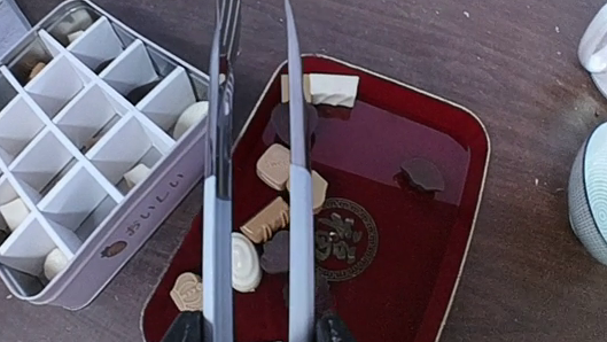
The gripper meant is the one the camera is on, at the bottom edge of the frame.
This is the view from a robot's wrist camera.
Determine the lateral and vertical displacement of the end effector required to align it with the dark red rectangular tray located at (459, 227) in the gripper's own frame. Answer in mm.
right: 136 mm / down: 70 mm
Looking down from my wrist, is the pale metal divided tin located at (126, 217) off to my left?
yes
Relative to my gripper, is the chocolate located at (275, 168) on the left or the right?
right
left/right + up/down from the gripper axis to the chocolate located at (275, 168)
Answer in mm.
right: 13 mm / down: 45 mm
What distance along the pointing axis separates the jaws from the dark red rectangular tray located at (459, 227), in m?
about 0.118 m
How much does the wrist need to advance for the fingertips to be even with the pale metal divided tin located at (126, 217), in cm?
about 11.1 cm
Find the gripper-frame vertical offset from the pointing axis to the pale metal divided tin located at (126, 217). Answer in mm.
down: 51 mm
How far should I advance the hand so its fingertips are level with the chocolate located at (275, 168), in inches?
about 6.3 in
